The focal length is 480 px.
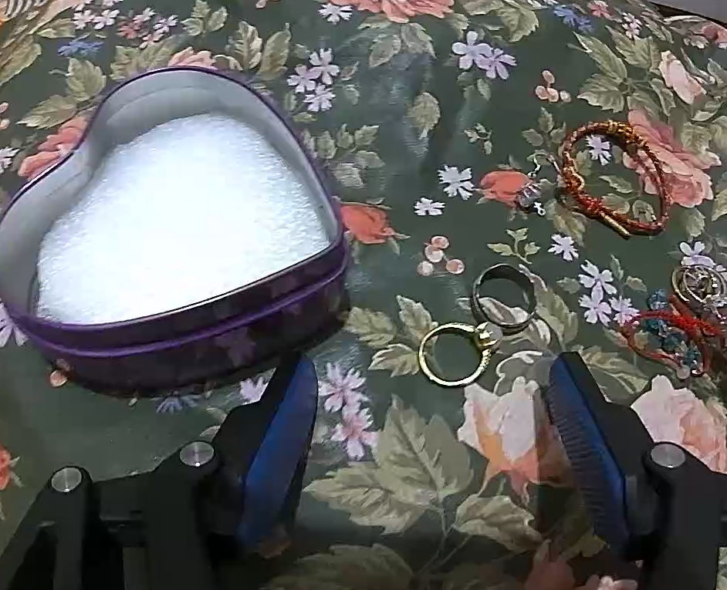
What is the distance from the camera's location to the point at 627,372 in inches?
5.35

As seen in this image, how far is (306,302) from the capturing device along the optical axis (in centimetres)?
11.8

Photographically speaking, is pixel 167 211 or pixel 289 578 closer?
pixel 289 578

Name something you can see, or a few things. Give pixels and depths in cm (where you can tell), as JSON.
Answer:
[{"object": "silver ring", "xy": [504, 294]}, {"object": "floral bedspread", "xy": [433, 55], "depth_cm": 18.1}, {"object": "red braided bracelet", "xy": [618, 178]}, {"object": "open heart-shaped purple tin", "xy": [186, 332], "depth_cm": 10.6}, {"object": "gold ring", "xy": [456, 355]}, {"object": "small earring", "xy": [533, 193], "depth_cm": 17.4}]

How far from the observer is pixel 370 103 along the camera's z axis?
18.1 centimetres

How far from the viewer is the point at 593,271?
156 millimetres

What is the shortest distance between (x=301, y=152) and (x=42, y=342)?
0.088m

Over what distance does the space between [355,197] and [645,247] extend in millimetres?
117

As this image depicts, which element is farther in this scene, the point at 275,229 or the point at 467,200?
the point at 467,200

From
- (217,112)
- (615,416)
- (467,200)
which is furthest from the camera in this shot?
(467,200)

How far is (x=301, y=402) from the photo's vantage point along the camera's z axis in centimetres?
10.4

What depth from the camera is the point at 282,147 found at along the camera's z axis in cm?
13.3

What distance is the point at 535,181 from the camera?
0.181m

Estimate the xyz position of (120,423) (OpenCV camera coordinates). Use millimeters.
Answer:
(-67, 36, 114)

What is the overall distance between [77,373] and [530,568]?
131 millimetres

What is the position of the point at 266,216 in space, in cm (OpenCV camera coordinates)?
(-2.6, -2.0, 12.3)

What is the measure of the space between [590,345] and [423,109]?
0.364 ft

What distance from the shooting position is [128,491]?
0.074 meters
